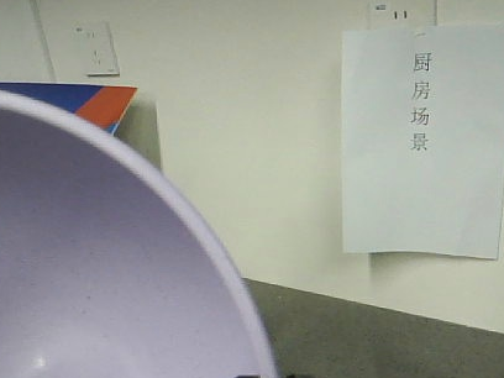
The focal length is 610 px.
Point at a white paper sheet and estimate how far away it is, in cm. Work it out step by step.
Position in the image: (428, 92)
Edges: (429, 27), (429, 252)
Size in the image = 252 - 27 = 225 px
Physical size ~ 29.6 cm
Distance = focal length * physical size / size in the image = 610 * 29.6 / 225 = 80.2 cm
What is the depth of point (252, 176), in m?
1.00
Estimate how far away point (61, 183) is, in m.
0.14
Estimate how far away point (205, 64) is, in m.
0.95
